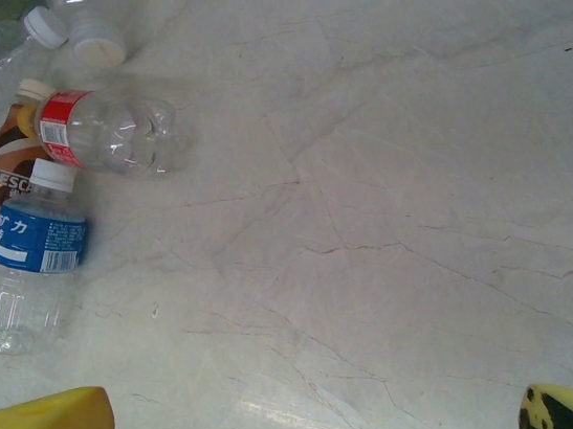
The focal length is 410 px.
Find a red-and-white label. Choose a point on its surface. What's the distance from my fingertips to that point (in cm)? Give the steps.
Where the fingertips would meet: pixel (314, 407), depth: about 9.3 cm
Red-and-white label: pixel (56, 114), depth: about 30.1 cm
Forward = object depth - fingertip depth = 30.1 - 9.3 = 20.8 cm
Right of the fingertips: about -18.8 cm
Down from the fingertips: about -13.7 cm
Straight-line distance = sqrt(forward^2 + right^2 + down^2) = sqrt(20.8^2 + (-18.8)^2 + (-13.7)^2) = 31.2 cm
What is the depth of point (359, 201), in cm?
26.8
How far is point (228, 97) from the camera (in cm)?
31.4
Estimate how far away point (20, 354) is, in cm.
34.0
